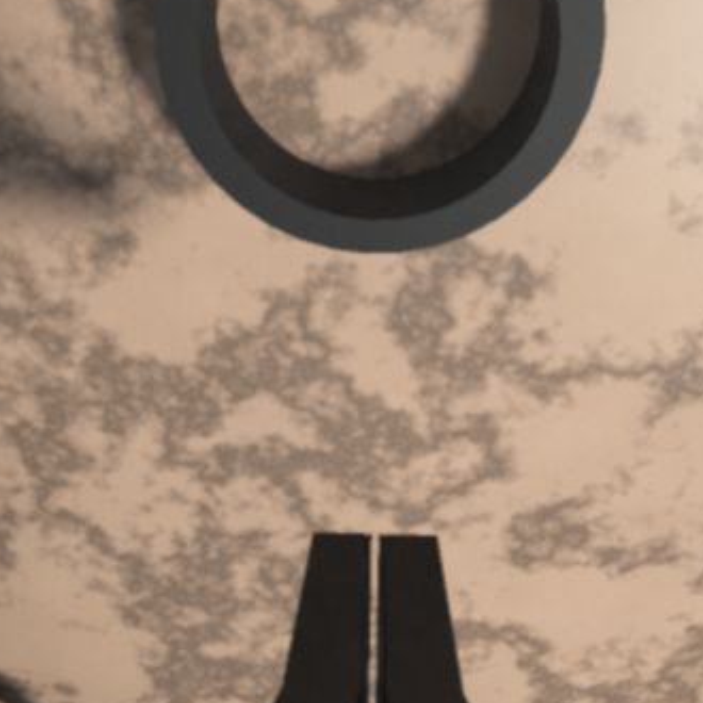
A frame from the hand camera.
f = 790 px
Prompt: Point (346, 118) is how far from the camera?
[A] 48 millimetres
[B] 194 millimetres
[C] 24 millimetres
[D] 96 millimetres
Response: [B] 194 millimetres

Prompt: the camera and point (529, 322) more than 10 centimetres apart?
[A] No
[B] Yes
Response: [B] Yes

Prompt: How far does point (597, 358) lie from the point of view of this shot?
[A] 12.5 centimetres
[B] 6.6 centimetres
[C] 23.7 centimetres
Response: [C] 23.7 centimetres

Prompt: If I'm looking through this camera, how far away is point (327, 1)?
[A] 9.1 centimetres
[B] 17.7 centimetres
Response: [B] 17.7 centimetres

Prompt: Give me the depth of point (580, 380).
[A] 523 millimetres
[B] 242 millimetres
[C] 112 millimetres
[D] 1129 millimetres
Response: [B] 242 millimetres

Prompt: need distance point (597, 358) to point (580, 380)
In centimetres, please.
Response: 0.9 centimetres

